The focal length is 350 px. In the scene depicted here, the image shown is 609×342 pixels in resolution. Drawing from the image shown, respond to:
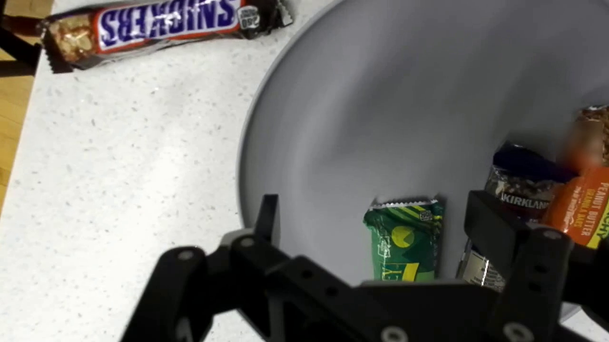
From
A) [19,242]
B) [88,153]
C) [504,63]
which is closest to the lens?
[504,63]

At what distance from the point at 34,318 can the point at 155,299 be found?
0.267 meters

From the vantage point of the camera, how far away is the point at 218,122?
0.222m

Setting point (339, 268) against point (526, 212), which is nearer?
point (526, 212)

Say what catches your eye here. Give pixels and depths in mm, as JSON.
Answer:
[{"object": "dark Kirkland bar", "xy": [526, 196], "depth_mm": 213}, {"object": "orange-wrapped granola bar", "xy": [585, 206], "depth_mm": 207}, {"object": "green-wrapped bar", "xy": [404, 242], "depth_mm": 216}]

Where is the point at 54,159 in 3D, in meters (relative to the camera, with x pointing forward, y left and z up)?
(0.231, 0.168, 0.005)

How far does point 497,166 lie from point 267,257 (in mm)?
176

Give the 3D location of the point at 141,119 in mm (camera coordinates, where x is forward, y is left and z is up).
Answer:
(222, 106, 30)

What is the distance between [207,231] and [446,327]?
196 mm

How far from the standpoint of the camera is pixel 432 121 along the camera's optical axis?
21.7 cm

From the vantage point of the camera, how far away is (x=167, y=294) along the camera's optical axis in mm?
89

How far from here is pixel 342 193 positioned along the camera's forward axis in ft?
0.762

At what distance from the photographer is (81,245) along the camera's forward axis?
25.0cm

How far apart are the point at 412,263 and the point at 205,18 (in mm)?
184

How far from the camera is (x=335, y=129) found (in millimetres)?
219

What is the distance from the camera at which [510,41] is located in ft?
0.660

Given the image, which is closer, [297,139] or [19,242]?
[297,139]

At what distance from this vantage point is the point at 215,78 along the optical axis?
0.701 ft
